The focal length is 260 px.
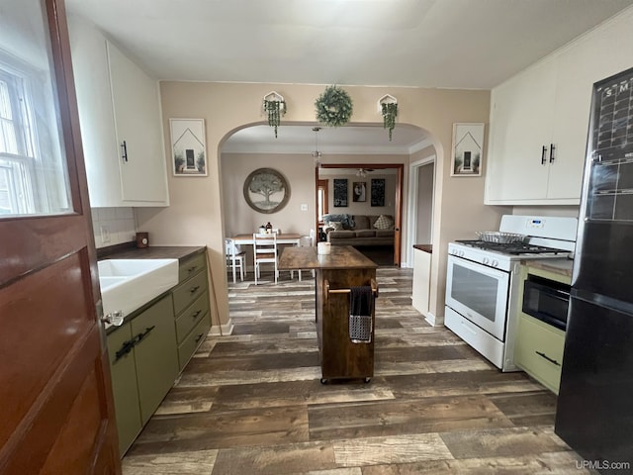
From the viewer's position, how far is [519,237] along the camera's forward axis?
2.37 m

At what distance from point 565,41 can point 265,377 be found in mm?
3197

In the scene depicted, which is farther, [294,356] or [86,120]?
[294,356]

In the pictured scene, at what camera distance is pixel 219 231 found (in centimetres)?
252

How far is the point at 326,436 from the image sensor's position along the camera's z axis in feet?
4.84

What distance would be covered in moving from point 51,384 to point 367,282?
1.53 m

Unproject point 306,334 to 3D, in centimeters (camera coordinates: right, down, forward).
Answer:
(-10, 97, 260)

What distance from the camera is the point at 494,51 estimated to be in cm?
192

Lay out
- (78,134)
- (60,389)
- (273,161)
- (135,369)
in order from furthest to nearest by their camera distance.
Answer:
1. (273,161)
2. (135,369)
3. (78,134)
4. (60,389)

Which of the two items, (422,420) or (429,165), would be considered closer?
(422,420)

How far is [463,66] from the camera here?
6.94ft

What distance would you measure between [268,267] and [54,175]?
14.0 feet

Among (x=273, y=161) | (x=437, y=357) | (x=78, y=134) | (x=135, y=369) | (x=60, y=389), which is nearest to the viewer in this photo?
(x=60, y=389)

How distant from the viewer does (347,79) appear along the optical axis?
229 centimetres

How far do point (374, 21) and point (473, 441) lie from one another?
2492mm

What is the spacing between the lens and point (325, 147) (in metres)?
4.86

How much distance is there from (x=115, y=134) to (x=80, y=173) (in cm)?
125

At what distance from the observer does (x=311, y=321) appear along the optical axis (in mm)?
2902

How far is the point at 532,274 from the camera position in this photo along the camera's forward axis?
180cm

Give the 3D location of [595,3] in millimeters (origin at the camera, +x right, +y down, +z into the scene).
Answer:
(1566, -1311, 1469)

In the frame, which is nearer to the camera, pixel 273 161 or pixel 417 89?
pixel 417 89

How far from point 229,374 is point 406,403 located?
50.8 inches

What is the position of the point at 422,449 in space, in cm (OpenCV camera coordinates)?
(57, 113, 140)
